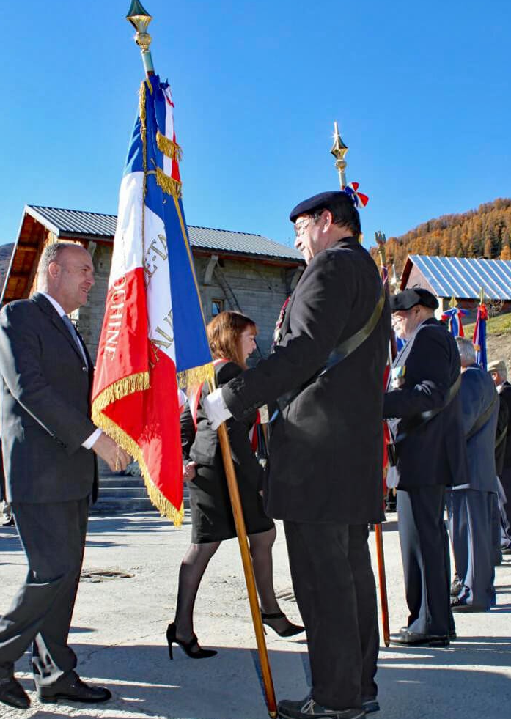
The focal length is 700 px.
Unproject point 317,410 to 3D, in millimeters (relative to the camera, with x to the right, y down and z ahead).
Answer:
(241, 201, 2753)

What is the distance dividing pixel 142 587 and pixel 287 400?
3307 millimetres

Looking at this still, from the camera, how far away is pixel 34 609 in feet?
9.27

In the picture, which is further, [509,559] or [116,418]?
[509,559]

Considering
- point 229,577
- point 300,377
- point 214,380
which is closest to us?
point 300,377

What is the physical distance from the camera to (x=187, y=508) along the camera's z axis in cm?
1438

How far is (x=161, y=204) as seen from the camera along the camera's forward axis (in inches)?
139

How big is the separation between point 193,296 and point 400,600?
109 inches

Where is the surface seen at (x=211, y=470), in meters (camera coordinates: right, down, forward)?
(-0.24, 0.60, 3.81)

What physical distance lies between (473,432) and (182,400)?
2422mm

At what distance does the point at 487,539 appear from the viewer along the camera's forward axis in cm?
473

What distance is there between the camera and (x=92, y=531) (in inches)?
417

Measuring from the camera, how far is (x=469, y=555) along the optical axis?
4669 mm

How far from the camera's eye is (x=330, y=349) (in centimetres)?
272

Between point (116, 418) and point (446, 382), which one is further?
point (446, 382)

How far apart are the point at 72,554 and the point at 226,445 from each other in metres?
0.81

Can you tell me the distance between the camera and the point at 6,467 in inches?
120

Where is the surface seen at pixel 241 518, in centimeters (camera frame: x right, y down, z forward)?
(-6, 69, 306)

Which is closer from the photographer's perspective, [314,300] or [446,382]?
[314,300]

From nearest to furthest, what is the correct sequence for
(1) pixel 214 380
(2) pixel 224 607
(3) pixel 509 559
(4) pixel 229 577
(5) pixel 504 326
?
(1) pixel 214 380 → (2) pixel 224 607 → (4) pixel 229 577 → (3) pixel 509 559 → (5) pixel 504 326

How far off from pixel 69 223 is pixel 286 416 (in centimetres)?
2224

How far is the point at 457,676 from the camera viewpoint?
10.5 feet

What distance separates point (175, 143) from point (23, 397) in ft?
5.28
